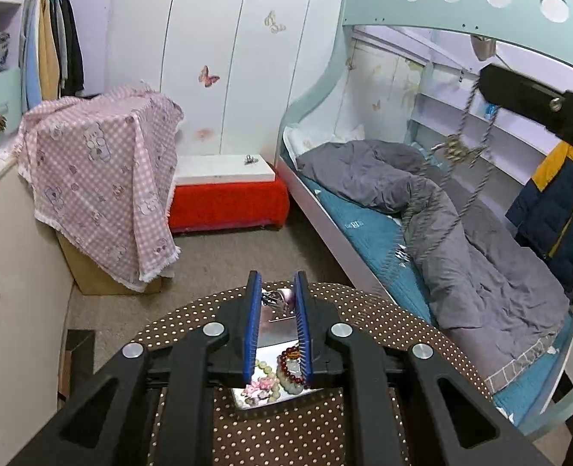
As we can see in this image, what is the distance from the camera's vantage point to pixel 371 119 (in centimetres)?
179.1

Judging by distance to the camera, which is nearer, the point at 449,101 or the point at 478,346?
the point at 478,346

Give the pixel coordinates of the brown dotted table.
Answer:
(276, 455)

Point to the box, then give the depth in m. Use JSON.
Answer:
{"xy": [271, 335], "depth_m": 0.303}

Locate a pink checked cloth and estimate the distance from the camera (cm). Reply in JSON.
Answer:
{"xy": [104, 180], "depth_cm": 71.9}

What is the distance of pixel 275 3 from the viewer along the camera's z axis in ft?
3.55

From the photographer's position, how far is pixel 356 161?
4.686ft

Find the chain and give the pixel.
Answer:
(454, 148)

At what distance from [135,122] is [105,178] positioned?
0.22 meters

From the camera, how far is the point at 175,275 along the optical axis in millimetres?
1243

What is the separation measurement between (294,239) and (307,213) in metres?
0.31

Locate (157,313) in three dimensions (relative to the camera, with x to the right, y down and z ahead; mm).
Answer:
(-566, 368, 1042)

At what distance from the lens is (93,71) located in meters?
0.89

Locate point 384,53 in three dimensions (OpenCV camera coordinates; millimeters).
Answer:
(718, -1254, 1477)

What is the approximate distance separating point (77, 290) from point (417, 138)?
2603 mm

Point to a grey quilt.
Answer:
(469, 249)

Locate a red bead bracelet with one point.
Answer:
[289,367]

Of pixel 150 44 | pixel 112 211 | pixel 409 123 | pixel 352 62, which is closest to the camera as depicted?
pixel 112 211

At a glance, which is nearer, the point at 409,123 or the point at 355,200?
the point at 355,200

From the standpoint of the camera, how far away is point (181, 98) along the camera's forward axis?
1.28m

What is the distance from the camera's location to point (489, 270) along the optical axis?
835mm

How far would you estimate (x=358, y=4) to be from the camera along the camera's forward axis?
1062 mm

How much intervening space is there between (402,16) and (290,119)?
0.95 metres
